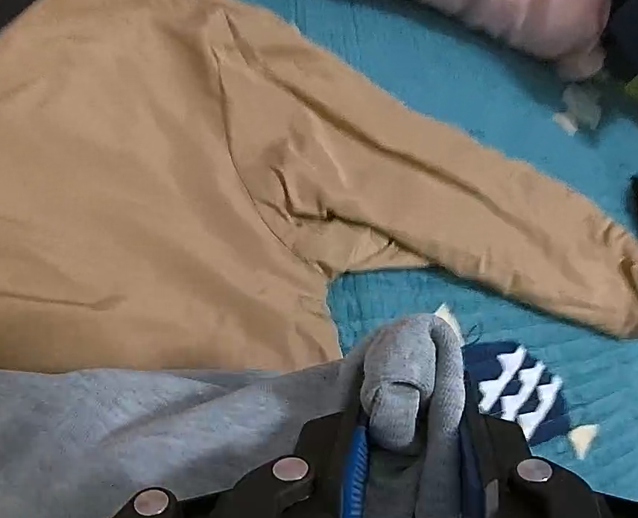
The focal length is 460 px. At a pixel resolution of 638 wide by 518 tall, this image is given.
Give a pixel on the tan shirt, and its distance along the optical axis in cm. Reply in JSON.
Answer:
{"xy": [112, 144], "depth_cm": 24.2}

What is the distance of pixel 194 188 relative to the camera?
0.247 m

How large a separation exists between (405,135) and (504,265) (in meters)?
0.115

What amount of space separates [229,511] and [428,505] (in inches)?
1.74

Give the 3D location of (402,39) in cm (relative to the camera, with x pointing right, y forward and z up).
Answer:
(7.4, 40.7, 21.6)

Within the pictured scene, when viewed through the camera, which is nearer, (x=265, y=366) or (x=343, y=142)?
(x=265, y=366)

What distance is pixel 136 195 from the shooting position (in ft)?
0.768

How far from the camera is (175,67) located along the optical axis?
276 millimetres

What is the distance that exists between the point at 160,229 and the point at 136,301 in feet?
0.136

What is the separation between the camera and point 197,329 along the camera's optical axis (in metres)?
0.213

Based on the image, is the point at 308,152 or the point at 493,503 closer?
the point at 493,503

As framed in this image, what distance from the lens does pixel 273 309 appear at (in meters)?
0.230

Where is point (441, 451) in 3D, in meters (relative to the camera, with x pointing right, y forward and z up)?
(0.025, 0.090, -0.042)

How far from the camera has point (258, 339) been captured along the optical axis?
222mm

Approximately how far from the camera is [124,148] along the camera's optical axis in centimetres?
24.3

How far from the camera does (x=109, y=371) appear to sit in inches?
7.05

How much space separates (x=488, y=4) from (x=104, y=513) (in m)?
0.493

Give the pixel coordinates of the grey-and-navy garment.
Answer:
(62,457)

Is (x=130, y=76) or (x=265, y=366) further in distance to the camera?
(x=130, y=76)
